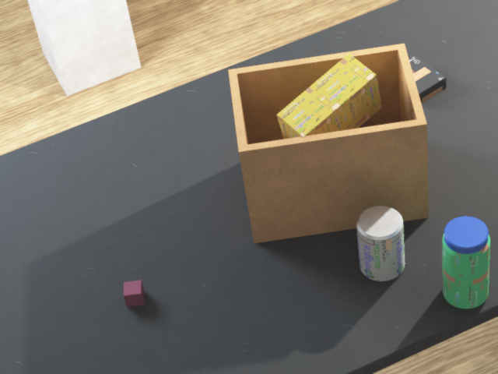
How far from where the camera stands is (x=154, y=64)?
3.945 m

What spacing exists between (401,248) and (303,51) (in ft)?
1.964

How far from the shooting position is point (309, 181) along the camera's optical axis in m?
2.110

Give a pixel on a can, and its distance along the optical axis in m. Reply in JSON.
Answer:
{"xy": [380, 243], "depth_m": 2.043}

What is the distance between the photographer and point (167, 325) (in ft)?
6.905

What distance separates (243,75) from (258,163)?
0.188 metres

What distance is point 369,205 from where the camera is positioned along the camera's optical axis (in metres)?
2.165

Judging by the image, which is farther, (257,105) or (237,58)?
(237,58)

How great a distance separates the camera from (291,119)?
2.074m

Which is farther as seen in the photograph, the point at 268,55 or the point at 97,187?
the point at 268,55

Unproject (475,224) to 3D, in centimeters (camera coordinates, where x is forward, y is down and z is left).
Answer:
(198.3, 5.7, -34.6)

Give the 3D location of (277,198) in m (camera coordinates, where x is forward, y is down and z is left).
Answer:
(2.132, 0.019, -0.047)

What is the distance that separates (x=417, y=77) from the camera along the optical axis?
2.404m

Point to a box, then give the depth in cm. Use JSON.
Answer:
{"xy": [333, 101], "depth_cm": 207.7}

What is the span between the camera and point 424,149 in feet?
6.836

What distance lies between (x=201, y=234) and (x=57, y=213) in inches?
10.70

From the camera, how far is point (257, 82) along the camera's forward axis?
219.5cm

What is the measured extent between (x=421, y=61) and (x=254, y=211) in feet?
1.664

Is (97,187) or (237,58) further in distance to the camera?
(237,58)
